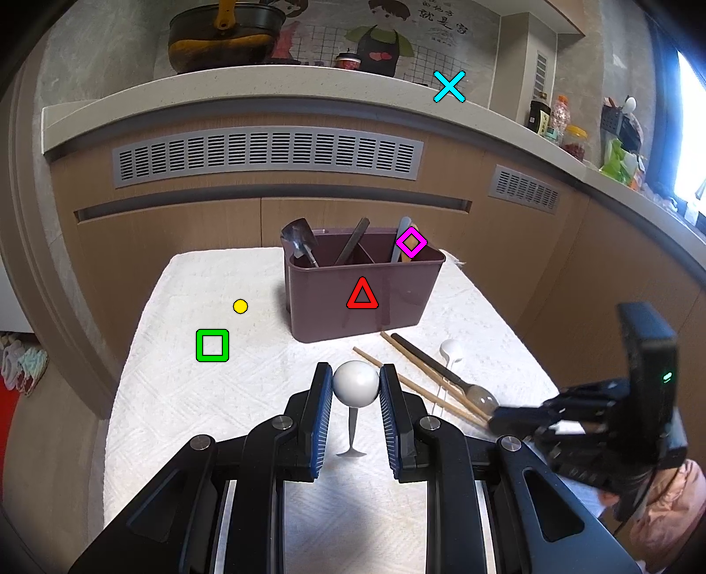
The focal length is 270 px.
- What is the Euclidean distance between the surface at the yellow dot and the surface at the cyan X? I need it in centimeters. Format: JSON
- {"result_cm": 112.4}
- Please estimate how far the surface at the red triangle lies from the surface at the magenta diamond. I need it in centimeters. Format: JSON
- {"result_cm": 11.2}
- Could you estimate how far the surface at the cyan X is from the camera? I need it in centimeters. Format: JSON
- {"result_cm": 80.5}
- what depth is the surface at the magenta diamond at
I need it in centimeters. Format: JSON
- {"result_cm": 35.4}
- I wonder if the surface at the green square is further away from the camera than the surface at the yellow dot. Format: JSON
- {"result": false}
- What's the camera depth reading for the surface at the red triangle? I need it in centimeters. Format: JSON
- {"result_cm": 29.7}
